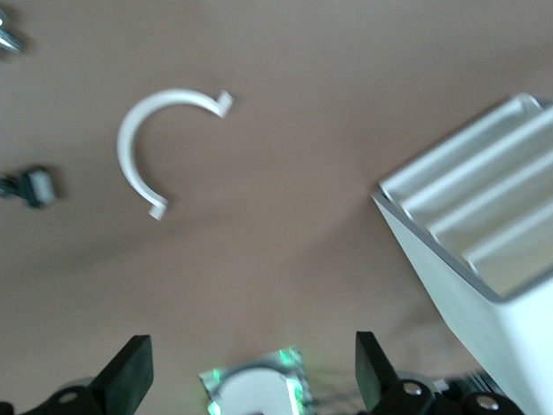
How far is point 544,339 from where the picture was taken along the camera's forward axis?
1.021 ft

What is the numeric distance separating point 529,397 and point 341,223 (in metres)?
0.314

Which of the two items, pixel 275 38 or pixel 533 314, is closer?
pixel 533 314

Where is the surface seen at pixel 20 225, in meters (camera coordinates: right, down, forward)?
(-0.357, 0.025, 0.476)

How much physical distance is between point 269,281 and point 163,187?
23.4cm

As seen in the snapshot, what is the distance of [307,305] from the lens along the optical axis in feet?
2.030

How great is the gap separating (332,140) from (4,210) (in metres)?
0.463

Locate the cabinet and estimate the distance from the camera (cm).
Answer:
(487,251), 34.6 cm

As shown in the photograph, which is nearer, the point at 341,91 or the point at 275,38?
the point at 275,38

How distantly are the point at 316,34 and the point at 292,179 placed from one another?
0.199m

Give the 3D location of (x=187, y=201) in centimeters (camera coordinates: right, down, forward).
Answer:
(-13.0, -0.9, 50.4)

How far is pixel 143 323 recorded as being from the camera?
0.574 m

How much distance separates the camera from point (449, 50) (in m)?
0.480

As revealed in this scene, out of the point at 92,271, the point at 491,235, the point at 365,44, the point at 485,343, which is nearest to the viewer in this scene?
the point at 491,235

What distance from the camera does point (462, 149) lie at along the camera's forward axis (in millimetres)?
525

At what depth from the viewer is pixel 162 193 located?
0.493 metres

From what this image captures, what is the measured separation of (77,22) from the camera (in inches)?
15.60

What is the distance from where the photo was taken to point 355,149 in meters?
0.516
